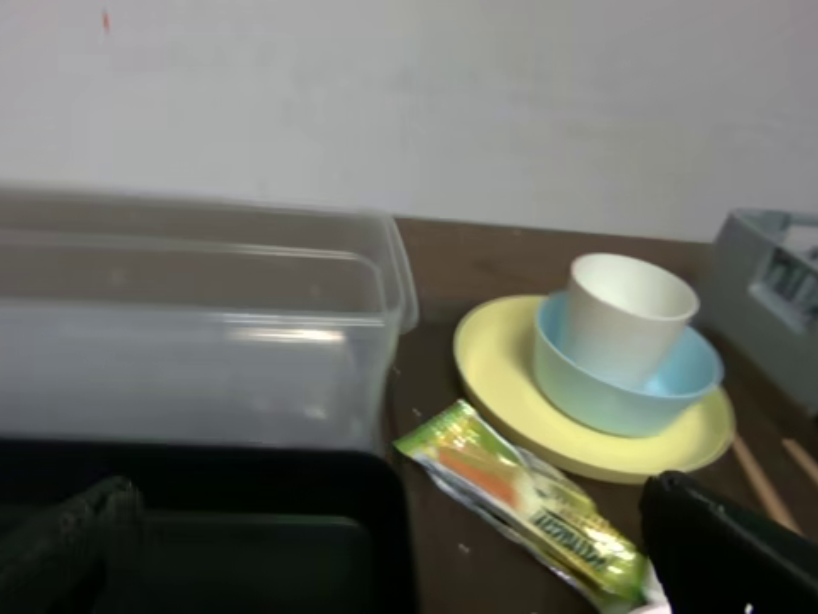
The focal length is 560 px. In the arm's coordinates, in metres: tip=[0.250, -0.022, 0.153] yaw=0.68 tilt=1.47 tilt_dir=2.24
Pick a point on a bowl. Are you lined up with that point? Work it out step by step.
Bowl: at (629, 411)
Spot straight below the gripper: below the picture
Error right in the picture ≈ 0.165 m
Error up in the picture ≈ 0.185 m
Picture right, in the arm's axes = (cos(yaw), sin(yaw)) = (cos(0.68), sin(0.68)) = (0.778, 0.629)
Picture up, in the arm's axes = (-sin(yaw), cos(yaw)) = (-0.629, 0.778)
Move = error right × picture right + error up × picture up = 0.165 × (0.778, 0.629) + 0.185 × (-0.629, 0.778) = (0.012, 0.248) m
New position = tip + move = (0.250, -0.022) + (0.012, 0.248) = (0.262, 0.226) m
Length of the move = √(0.012² + 0.248²) = 0.248 m
Lined up (within 0.02 m)? 0.248 ≥ 0.02, so no
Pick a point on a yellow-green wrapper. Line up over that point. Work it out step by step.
Yellow-green wrapper: at (493, 476)
Spot straight below the gripper: below the picture
Error right in the picture ≈ 0.082 m
Error up in the picture ≈ 0.147 m
Picture right, in the arm's axes = (cos(yaw), sin(yaw)) = (cos(0.68), sin(0.68)) = (0.778, 0.629)
Picture up, in the arm's axes = (-sin(yaw), cos(yaw)) = (-0.629, 0.778)
Move = error right × picture right + error up × picture up = 0.082 × (0.778, 0.629) + 0.147 × (-0.629, 0.778) = (-0.029, 0.166) m
New position = tip + move = (0.250, -0.022) + (-0.029, 0.166) = (0.221, 0.144) m
Length of the move = √((-0.029)² + 0.166²) = 0.169 m
Already lined up (within 0.02 m)? 0.169 ≥ 0.02, so no
